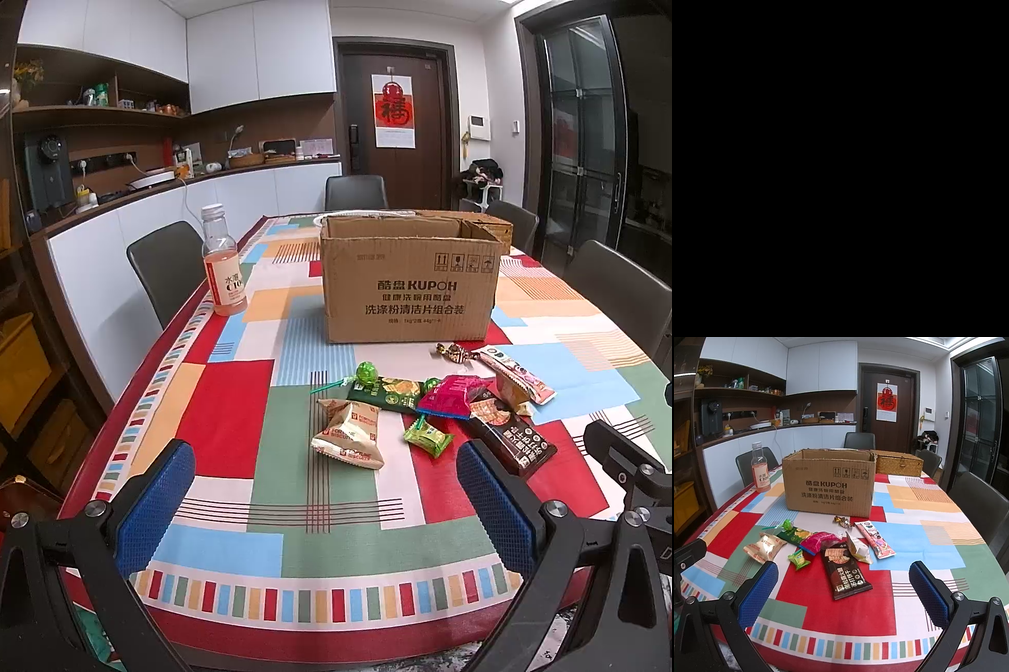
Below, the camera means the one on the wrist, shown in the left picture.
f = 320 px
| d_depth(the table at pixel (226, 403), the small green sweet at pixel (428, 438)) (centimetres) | 7.2 |
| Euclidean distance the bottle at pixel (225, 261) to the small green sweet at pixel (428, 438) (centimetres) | 41.3 |
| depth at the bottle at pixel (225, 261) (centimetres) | 49.9 |
